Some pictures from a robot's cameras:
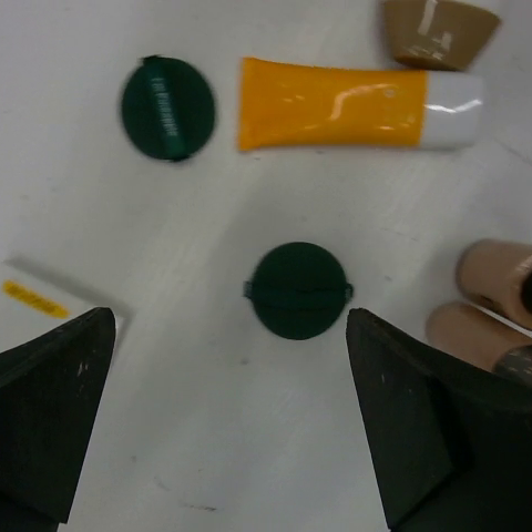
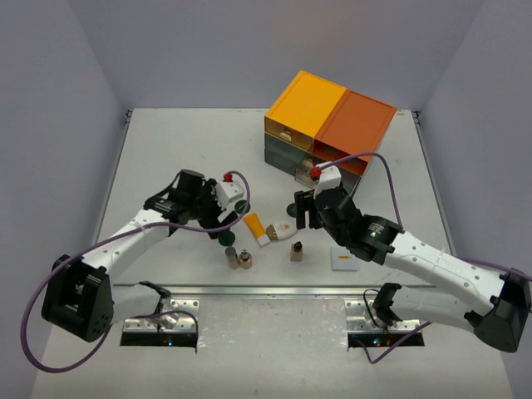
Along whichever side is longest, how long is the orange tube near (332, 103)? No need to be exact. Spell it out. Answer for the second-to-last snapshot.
Twelve centimetres

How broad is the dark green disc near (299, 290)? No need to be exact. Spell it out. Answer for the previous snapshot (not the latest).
Five centimetres

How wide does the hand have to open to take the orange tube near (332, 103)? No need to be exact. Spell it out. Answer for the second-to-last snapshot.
Three centimetres

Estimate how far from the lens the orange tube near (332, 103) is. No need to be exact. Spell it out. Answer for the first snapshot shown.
Twenty-one centimetres

